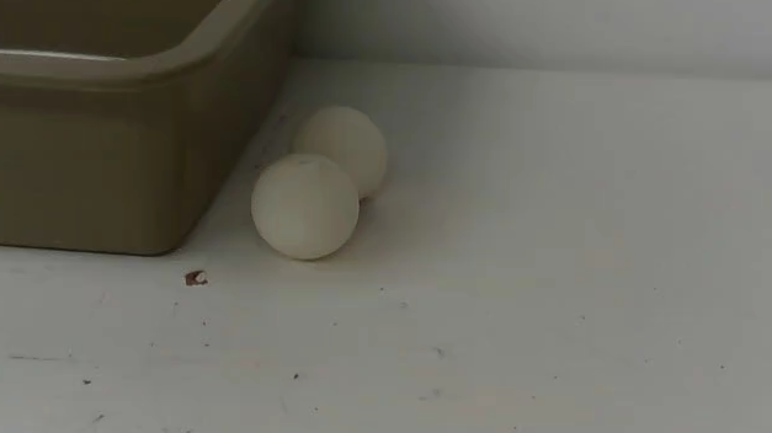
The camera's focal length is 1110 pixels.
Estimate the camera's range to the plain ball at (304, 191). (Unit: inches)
16.2
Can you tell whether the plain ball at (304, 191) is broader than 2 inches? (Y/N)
N
